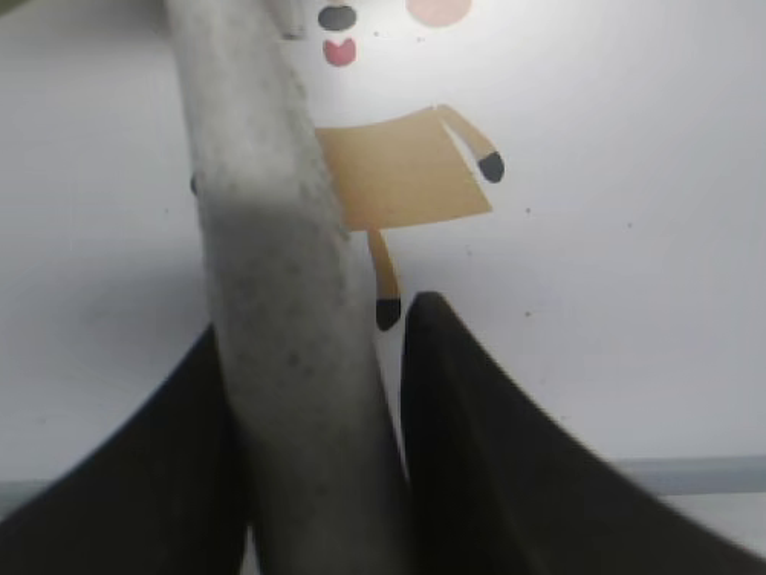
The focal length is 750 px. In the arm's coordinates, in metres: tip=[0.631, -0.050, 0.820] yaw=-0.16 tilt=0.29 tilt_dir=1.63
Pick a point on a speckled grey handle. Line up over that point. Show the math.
Speckled grey handle: pixel (271, 277)
Where the gripper would land: (335, 361)
Offset right in the picture ~ -0.006 m
Offset up in the picture ~ 0.021 m
Picture right, in the arm's axes = (cos(yaw), sin(yaw)) = (cos(-0.16), sin(-0.16)) = (0.987, -0.159)
Picture up, in the arm's axes = (-sin(yaw), cos(yaw)) = (0.159, 0.987)
Move = offset right * picture right + offset up * picture up = -0.006 * (0.987, -0.159) + 0.021 * (0.159, 0.987) = (-0.003, 0.022) m
Target = tip + move = (0.631, -0.050) + (-0.003, 0.022) = (0.628, -0.028) m
Length of the move = sqrt((-0.003)**2 + 0.022**2) = 0.022 m
Lined up before the move (within 0.02 m)? 0.022 >= 0.02, so no
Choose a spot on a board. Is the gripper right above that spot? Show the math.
Board: pixel (707, 248)
Where the gripper would land: (335, 361)
Offset right in the picture ~ 0.076 m
Offset up in the picture ~ 0.010 m
Picture right, in the arm's axes = (cos(yaw), sin(yaw)) = (cos(-0.16), sin(-0.16)) = (0.987, -0.159)
Picture up, in the arm's axes = (-sin(yaw), cos(yaw)) = (0.159, 0.987)
Move = offset right * picture right + offset up * picture up = 0.076 * (0.987, -0.159) + 0.010 * (0.159, 0.987) = (0.077, -0.002) m
Target = tip + move = (0.631, -0.050) + (0.077, -0.002) = (0.708, -0.052) m
Length of the move = sqrt(0.077**2 + (-0.002)**2) = 0.077 m
Lined up (within 0.02 m)? 0.077 >= 0.02, so no
